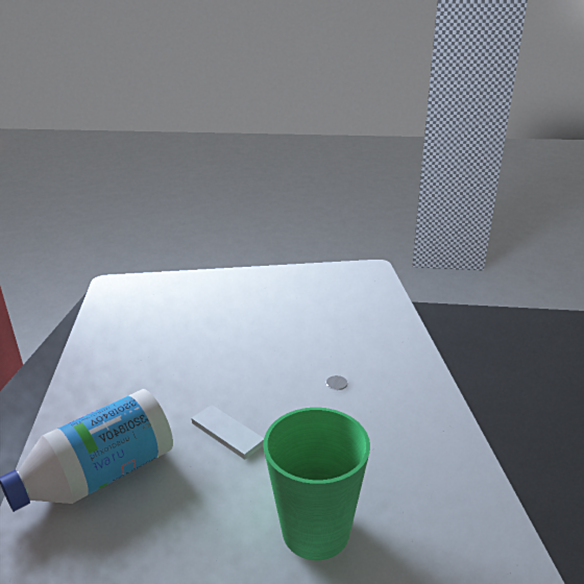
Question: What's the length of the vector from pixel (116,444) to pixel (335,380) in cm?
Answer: 24.6

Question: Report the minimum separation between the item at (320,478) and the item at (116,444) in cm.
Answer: 11.4

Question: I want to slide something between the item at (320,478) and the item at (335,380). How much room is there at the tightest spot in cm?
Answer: 15.1

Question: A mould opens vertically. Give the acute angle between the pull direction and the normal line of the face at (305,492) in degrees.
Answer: 83

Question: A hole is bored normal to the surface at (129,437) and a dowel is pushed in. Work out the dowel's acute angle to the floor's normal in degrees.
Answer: 54

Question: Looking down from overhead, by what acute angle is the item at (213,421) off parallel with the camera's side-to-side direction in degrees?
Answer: 42

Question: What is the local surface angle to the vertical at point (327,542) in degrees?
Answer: 7

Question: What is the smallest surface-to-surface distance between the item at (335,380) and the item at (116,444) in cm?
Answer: 18.1

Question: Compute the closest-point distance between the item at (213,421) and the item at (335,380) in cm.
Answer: 10.5

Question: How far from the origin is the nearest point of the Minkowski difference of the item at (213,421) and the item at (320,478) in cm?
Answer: 7.2

